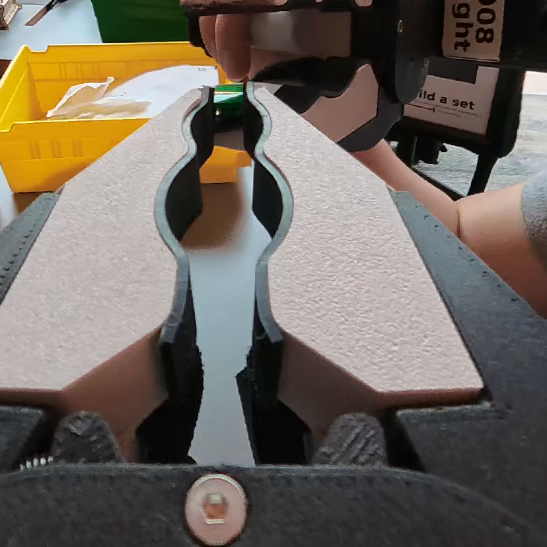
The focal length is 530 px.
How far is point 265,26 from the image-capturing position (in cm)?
21.1

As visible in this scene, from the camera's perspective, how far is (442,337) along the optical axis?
76 millimetres

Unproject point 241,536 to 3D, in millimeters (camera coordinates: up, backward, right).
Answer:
(-23, -57, -3)

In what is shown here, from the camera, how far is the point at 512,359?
7.5 centimetres

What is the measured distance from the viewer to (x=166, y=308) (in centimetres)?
7.7

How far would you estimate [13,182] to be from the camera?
1.912 ft

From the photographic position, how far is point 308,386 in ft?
0.249

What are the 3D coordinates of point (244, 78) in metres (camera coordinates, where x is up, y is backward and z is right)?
(0.088, -0.227, -0.013)

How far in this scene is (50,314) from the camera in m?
0.075

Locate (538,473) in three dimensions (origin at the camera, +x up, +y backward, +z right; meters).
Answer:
(-0.019, -0.066, 0.027)

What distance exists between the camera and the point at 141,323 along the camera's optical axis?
7.5 cm

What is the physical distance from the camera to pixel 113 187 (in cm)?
9.4
